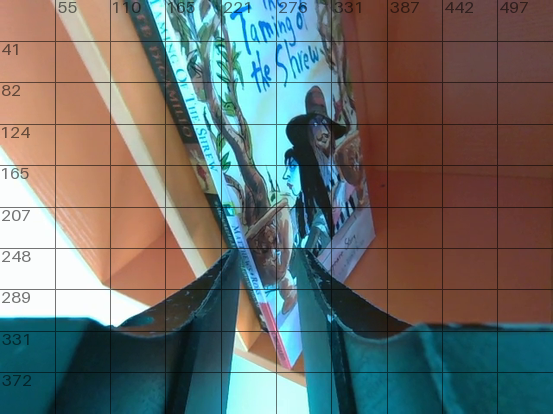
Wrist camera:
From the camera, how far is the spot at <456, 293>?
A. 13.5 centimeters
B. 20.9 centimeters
B.
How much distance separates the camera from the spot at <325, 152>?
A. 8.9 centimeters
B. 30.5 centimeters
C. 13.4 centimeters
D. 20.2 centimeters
D.
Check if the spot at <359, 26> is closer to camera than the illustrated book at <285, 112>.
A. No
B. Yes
A.
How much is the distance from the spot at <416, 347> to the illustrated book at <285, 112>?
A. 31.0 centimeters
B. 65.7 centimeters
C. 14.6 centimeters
C.
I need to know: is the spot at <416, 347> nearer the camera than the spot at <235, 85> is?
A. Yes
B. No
A.
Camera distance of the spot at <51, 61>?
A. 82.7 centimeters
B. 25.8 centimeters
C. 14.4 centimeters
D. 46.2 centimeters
B.
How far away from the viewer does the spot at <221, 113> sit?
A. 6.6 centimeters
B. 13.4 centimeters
B.
